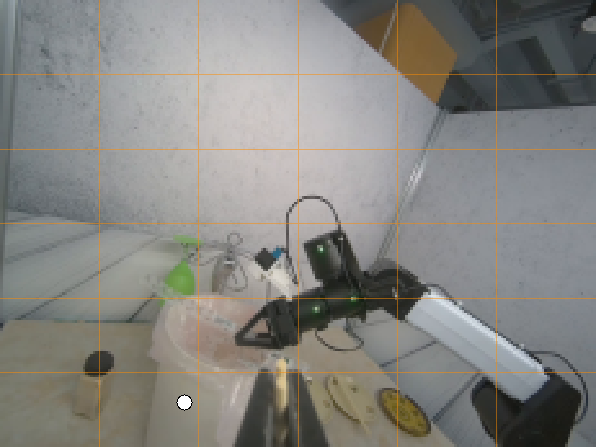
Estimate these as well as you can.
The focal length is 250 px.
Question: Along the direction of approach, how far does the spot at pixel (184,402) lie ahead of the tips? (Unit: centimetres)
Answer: 15.4

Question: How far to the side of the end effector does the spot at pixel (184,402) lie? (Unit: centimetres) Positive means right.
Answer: -12.4

